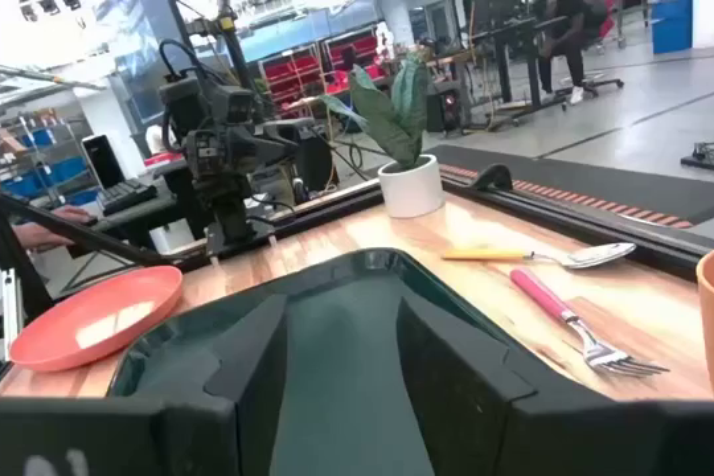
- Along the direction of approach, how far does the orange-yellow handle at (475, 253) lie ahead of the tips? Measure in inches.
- 14.6 in
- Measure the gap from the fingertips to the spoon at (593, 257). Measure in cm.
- 41.7 cm
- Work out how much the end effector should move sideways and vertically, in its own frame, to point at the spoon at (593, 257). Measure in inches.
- right by 11.0 in; down by 4.2 in
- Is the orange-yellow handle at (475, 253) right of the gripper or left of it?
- right
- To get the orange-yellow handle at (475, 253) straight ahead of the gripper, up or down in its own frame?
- down
